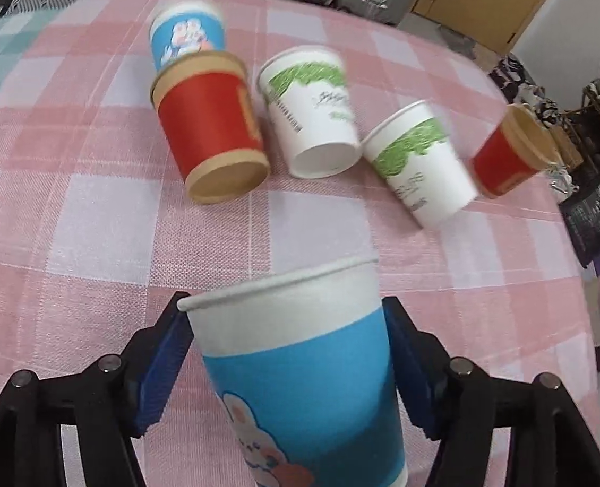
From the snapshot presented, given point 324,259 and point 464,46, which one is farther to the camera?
point 464,46

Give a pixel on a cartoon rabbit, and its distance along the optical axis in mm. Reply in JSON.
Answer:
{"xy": [257, 447], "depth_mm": 83}

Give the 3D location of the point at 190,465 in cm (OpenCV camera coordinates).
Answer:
(-6.0, 12.8, 14.6)

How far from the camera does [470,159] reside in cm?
32.3

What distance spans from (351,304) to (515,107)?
29.9 centimetres

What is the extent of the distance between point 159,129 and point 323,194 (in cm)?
13.9

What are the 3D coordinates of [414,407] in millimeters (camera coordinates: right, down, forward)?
(32, 47, 79)

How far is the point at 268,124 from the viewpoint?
0.830 feet

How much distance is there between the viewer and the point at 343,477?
79 mm

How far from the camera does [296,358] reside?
8.0cm

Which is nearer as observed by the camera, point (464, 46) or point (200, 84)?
point (200, 84)

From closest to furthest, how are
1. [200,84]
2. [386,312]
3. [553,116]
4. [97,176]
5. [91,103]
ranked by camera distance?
[386,312] → [200,84] → [97,176] → [91,103] → [553,116]

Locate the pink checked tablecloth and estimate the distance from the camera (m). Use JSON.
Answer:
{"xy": [82, 220], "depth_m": 0.183}

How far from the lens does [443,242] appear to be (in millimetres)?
261

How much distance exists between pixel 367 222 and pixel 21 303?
0.833ft

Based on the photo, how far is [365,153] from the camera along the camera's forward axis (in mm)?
248

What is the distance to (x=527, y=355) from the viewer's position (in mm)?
240

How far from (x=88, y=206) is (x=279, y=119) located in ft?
0.484

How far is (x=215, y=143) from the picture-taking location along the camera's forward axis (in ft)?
0.570
